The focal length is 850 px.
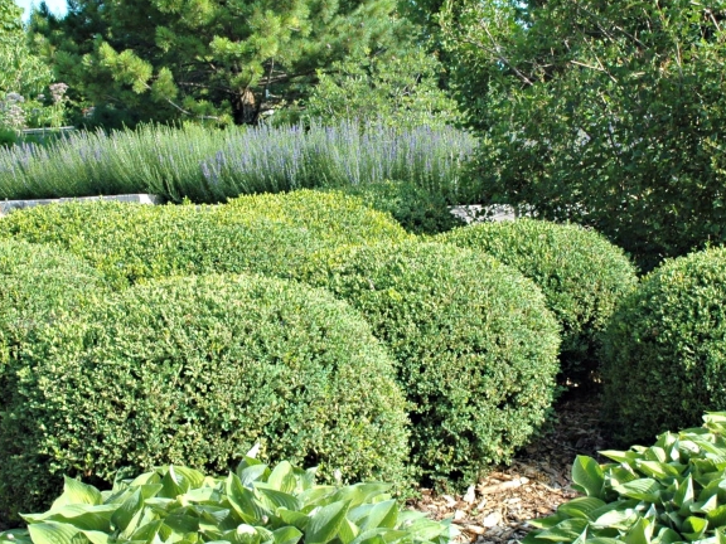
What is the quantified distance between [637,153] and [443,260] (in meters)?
2.11

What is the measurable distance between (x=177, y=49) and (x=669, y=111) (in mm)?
12234

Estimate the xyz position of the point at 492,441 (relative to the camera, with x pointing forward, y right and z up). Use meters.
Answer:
(3.62, 0.55, -0.73)

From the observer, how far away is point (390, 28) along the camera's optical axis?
668 inches

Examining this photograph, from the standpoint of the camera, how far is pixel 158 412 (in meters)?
2.78

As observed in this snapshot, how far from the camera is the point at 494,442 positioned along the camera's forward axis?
363 centimetres

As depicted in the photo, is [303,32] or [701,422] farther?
[303,32]

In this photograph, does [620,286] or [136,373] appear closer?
[136,373]

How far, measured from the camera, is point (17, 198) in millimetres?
10797

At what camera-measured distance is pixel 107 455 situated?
2.80m

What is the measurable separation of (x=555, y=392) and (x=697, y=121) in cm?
201

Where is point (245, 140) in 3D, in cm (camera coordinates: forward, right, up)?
(975, -135, 151)

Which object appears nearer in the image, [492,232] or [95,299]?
[95,299]

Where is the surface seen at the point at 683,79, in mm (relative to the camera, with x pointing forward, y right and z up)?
(5034, 1892, 1133)

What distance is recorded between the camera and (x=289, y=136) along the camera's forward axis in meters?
9.60

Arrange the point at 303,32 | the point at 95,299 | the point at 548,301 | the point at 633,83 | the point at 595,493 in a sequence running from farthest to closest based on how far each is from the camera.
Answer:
the point at 303,32 > the point at 633,83 > the point at 548,301 > the point at 95,299 > the point at 595,493

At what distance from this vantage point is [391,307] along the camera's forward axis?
367 centimetres

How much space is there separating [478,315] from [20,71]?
2454cm

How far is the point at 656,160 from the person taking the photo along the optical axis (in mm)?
5331

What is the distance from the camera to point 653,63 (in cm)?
526

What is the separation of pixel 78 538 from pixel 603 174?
14.8 ft

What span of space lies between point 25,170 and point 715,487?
34.2 ft

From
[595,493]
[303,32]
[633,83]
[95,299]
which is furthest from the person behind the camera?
[303,32]
